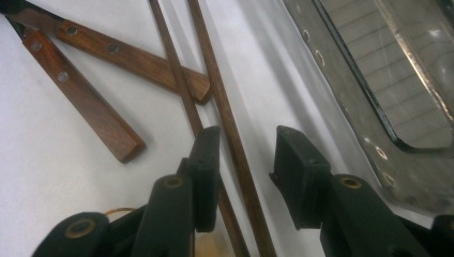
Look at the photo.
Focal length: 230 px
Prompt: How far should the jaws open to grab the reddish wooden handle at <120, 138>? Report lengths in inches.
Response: 0.6 in

